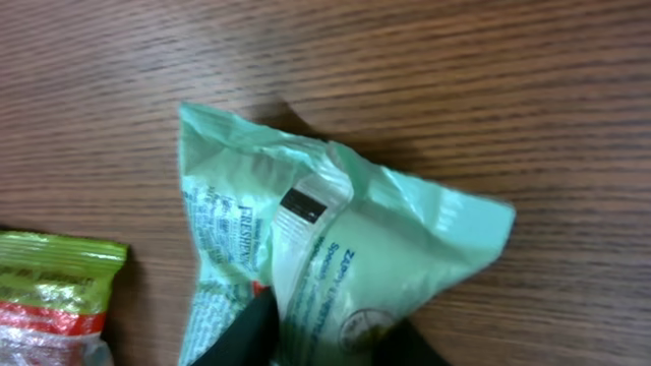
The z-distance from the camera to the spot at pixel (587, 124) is 7.7 centimeters.
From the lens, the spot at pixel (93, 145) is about 12.6 centimeters away.
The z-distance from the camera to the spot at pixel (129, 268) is 13.6 centimeters.
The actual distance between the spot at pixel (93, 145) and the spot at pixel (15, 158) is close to 4.7 centimeters.
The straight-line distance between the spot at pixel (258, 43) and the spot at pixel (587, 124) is 8.8 centimeters.
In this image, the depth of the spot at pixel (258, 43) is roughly 9.6 centimeters.
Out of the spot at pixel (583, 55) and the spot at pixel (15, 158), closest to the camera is the spot at pixel (583, 55).
